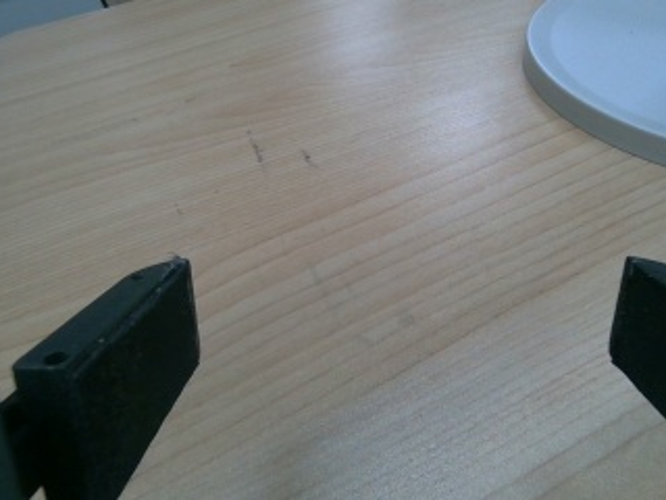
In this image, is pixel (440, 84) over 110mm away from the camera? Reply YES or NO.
YES
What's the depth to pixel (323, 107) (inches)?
That's 10in.
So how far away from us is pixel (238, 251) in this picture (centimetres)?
Roughly 18cm.
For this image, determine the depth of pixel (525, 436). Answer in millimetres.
120mm or so.
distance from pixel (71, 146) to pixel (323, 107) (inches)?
They're about 6in apart.
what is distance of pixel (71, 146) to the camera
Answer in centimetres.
About 25cm.
